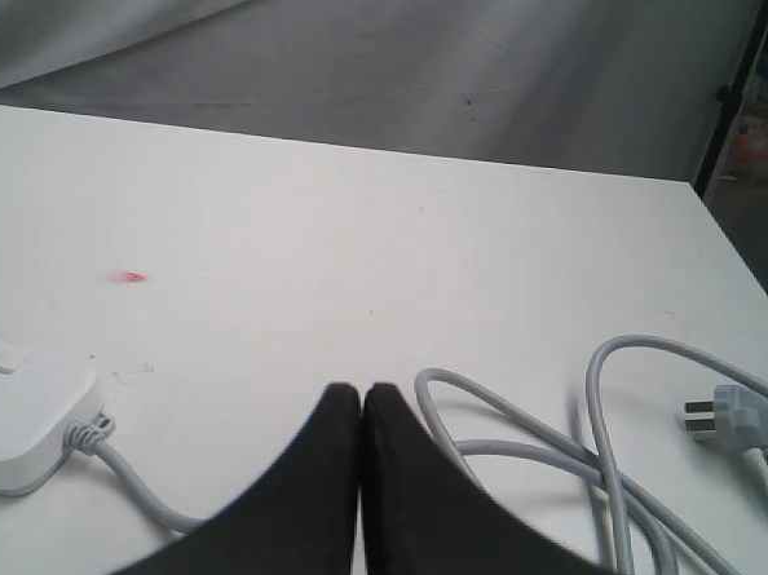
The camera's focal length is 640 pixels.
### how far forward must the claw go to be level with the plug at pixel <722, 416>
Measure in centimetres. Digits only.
20.4

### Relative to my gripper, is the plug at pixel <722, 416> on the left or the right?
right

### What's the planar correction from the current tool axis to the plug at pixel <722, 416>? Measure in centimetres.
right by 20.4, then down by 12.0

